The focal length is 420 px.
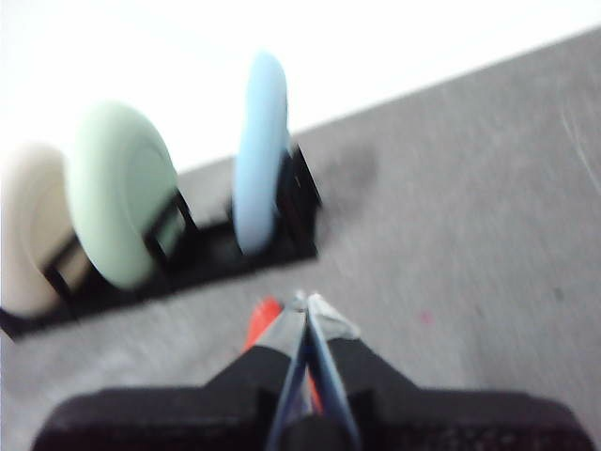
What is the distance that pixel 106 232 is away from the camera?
395mm

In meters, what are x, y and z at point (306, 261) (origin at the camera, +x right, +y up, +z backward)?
(-0.001, -0.038, -0.431)

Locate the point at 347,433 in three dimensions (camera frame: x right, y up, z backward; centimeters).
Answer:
(0.7, -3.6, -7.4)

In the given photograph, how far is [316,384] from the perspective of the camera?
0.345ft

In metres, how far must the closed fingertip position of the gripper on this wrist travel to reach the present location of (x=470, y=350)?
0.19

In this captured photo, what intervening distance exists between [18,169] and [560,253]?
50.5cm

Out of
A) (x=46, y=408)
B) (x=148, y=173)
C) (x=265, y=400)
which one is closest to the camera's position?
(x=265, y=400)

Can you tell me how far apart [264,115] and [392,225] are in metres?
0.17

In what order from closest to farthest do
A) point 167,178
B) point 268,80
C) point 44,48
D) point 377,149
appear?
point 268,80, point 167,178, point 377,149, point 44,48

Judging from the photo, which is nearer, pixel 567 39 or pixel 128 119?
pixel 128 119

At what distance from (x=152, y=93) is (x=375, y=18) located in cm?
41.7

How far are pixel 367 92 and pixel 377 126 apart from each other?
0.12 meters

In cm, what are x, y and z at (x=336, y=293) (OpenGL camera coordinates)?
(2.5, -6.1, -37.3)

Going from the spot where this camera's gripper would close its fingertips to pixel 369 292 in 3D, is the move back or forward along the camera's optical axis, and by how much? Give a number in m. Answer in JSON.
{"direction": "forward", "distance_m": 0.224}

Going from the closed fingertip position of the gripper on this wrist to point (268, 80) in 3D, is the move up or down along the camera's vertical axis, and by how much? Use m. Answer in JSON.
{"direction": "up", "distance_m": 0.148}

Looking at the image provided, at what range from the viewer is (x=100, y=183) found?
38.3cm

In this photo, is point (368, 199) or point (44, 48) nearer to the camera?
point (368, 199)

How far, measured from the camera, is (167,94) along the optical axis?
78.3 cm

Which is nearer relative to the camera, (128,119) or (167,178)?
(128,119)

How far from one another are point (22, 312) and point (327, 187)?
1.261 ft

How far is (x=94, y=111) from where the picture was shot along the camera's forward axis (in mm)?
396

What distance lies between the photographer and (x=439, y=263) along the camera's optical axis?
0.36 m

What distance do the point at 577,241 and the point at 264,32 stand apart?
23.21 inches

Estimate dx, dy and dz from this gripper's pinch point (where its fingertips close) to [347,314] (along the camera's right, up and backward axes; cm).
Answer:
(3.3, -4.8, -21.2)

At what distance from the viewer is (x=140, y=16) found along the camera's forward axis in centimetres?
71.7

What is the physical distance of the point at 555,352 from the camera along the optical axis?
0.25 metres

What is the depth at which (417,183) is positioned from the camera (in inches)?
18.88
